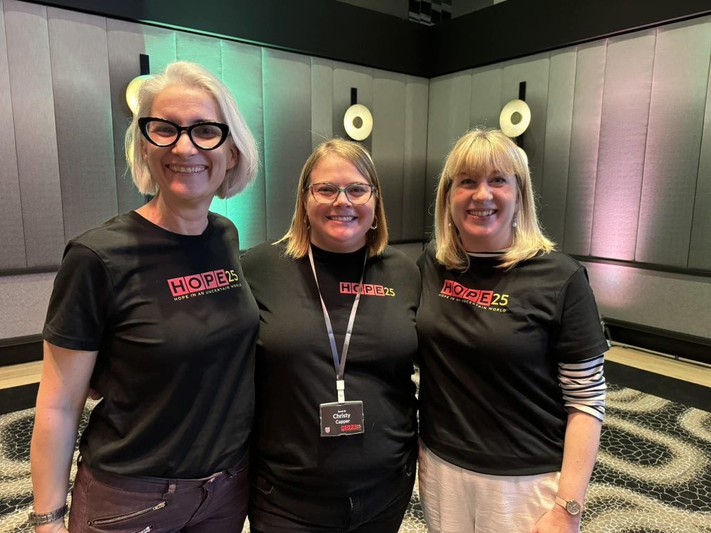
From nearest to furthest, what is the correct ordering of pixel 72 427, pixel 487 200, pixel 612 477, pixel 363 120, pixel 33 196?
pixel 72 427 < pixel 487 200 < pixel 612 477 < pixel 33 196 < pixel 363 120

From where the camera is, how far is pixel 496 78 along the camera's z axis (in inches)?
214

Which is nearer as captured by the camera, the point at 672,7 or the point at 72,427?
the point at 72,427

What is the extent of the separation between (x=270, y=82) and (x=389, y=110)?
1.64m

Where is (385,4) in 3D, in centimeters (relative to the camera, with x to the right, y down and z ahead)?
(39, -345, 629)

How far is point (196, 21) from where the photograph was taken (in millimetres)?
4328

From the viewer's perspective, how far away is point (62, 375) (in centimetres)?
103

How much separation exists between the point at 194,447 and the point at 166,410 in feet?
0.38

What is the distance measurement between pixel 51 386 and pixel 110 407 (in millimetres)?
128

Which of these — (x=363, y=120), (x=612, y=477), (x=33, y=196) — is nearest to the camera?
(x=612, y=477)

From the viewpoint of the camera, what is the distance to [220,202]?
4.73 m

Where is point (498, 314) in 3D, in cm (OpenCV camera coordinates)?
(38, 13, 126)

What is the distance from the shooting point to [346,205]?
136 centimetres

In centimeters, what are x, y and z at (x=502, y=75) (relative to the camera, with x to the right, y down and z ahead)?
(165, -214, 536)

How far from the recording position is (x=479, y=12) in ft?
17.8

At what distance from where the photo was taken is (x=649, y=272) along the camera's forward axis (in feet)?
14.4

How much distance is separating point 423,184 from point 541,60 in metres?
2.07

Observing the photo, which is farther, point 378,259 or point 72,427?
point 378,259

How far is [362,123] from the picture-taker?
220 inches

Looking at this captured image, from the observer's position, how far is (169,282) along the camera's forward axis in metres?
1.12

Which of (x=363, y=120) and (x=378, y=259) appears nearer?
(x=378, y=259)

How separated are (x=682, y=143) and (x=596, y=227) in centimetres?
99

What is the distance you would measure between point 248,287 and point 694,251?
4.21 metres
